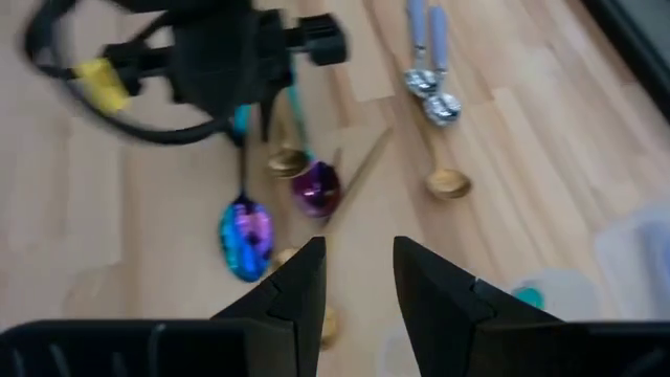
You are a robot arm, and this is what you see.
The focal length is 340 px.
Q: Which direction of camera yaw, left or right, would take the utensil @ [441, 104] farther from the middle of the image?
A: left
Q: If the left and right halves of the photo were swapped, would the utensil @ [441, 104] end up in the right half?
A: no
